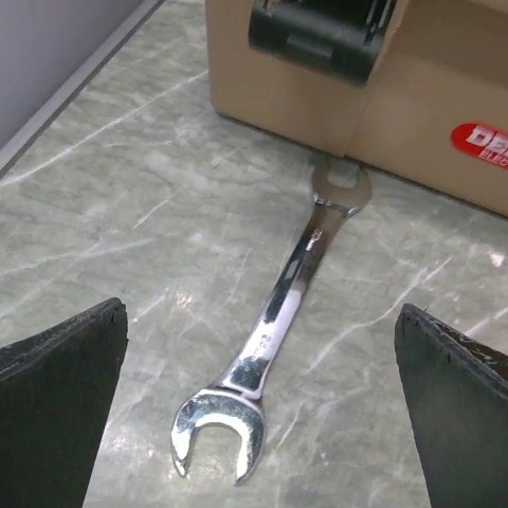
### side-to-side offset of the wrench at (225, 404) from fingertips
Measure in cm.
Roughly 2.2 cm left.

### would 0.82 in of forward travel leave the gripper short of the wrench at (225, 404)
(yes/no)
no

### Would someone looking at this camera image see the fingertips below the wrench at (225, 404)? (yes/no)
No.

